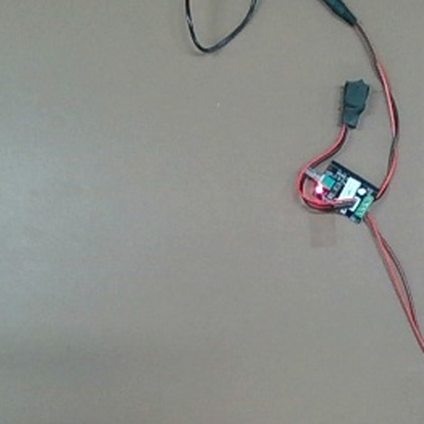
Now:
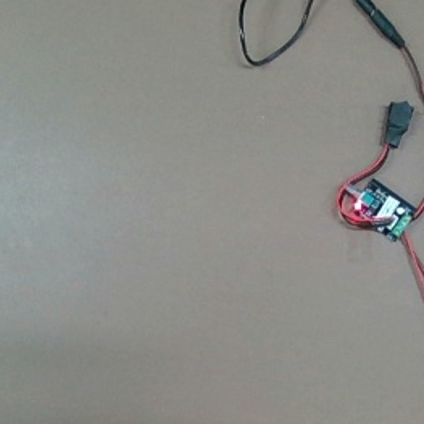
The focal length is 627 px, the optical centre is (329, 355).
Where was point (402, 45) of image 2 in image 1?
[354, 23]
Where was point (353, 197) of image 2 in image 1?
[314, 180]
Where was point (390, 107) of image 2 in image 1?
[346, 86]
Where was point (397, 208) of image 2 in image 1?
[358, 189]
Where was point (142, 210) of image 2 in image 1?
[102, 206]
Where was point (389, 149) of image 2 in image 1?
[347, 129]
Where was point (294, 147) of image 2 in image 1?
[251, 133]
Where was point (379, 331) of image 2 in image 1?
[349, 314]
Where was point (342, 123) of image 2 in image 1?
[298, 106]
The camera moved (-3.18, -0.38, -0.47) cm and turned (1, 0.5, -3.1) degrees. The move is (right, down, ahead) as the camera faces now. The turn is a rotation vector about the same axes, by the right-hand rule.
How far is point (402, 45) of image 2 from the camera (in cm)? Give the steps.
Same point in image 1: (354, 23)
Lens distortion: small
Without the rotation = (354, 23) rotated by (-1, -0.5, 3.1) degrees = (366, 39)
Parallax in x = 366 - 402 = -36 px
Pixels from centre = 366 - 329 = 37 px
Depth = (focal length * move right - pixels from centre * move ahead) / parallax = (627 * (-3.18) - 37 * (-0.47)) / (-36) = (-1993.86 - (-17.39)) / (-36) = -1976.47 / (-36) = 54.9 cm
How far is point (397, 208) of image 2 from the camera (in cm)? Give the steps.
Same point in image 1: (358, 189)
Lens distortion: small
Without the rotation = (358, 189) rotated by (-1, -0.5, 3.1) degrees = (361, 202)
Parallax in x = 361 - 397 = -36 px
Pixels from centre = 361 - 329 = 32 px
Depth = (focal length * move right - pixels from centre * move ahead) / parallax = (627 * (-3.18) - 32 * (-0.47)) / (-36) = (-1993.86 - (-15.04)) / (-36) = -1978.82 / (-36) = 55.0 cm
